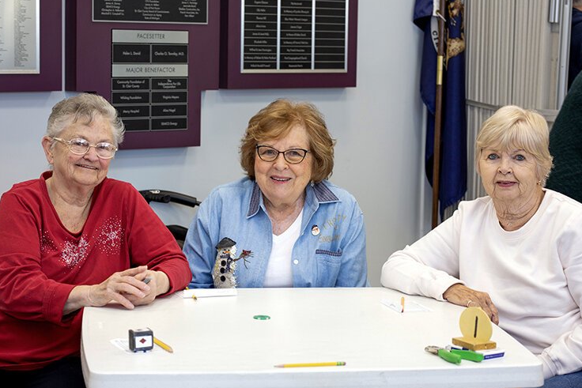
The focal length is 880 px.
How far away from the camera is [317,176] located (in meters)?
2.80

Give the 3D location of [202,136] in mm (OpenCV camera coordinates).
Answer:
(-397, -257, 3925)

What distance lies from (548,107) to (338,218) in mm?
1446

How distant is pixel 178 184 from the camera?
390 cm

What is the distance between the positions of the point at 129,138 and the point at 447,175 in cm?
160

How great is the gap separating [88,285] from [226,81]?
66.9 inches

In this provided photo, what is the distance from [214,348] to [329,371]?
282 millimetres

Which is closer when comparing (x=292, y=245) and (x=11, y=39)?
(x=292, y=245)

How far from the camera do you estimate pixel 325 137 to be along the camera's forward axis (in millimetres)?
2783

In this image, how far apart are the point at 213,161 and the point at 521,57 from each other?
4.73 feet

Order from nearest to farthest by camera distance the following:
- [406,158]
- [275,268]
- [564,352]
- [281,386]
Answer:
1. [281,386]
2. [564,352]
3. [275,268]
4. [406,158]

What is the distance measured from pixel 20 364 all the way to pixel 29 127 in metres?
1.32

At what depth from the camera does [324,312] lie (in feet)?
7.59

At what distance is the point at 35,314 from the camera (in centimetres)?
232

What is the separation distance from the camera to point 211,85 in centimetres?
385

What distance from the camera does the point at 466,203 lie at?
8.79 ft

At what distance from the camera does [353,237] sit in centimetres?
277

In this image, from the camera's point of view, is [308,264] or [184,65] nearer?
[308,264]

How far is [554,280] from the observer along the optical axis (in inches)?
94.8

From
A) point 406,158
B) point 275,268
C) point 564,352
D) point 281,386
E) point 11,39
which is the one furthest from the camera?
point 406,158

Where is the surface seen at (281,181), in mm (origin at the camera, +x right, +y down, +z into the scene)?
(-30, -39, 2695)

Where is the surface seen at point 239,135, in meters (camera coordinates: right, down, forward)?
(-0.24, -0.27, 4.01)

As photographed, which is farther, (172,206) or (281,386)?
(172,206)
